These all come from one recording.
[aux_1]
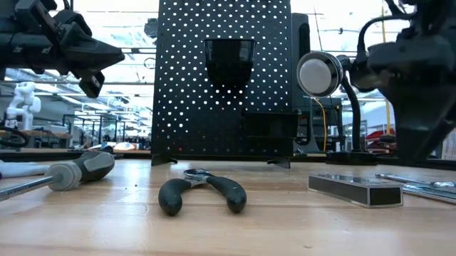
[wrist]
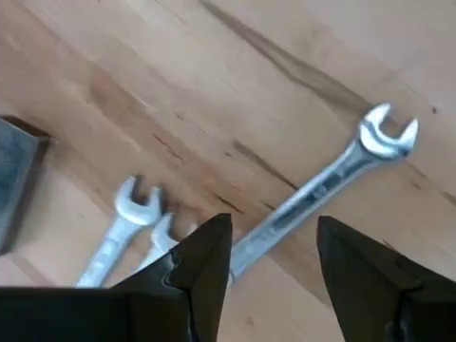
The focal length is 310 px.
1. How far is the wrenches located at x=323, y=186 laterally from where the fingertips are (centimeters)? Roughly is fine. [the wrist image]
2 right
